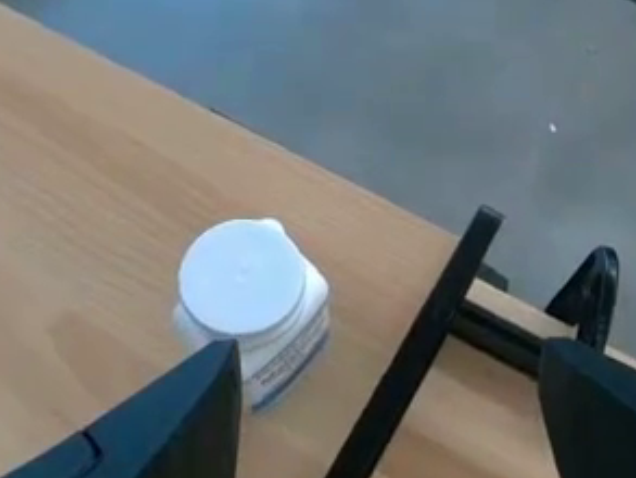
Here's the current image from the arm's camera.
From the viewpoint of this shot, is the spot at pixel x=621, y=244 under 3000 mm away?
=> Yes
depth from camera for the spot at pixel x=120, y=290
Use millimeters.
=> That's 306 mm.
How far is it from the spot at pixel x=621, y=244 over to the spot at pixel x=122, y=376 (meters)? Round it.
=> The distance is about 1.33 m.
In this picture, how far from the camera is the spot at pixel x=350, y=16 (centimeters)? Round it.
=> Depth: 167 cm.
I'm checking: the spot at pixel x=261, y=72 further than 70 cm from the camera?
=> Yes
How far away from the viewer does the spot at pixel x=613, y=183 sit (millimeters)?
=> I'd say 1482 mm.
